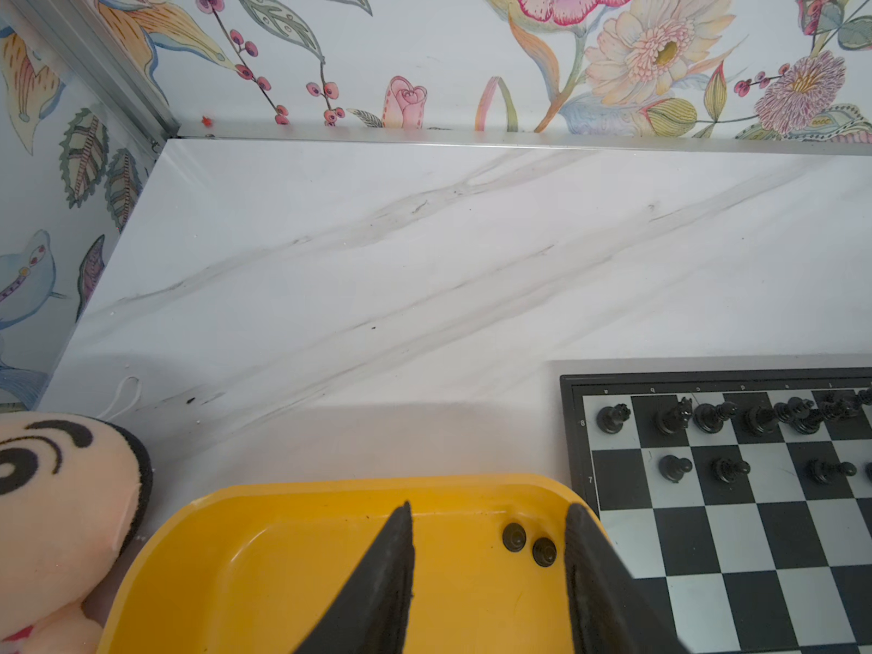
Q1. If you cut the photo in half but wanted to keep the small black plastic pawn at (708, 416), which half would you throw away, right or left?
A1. left

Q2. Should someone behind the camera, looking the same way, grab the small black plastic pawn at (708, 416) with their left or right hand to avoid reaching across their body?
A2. right

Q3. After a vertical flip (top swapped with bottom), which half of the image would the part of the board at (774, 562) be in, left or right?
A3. right

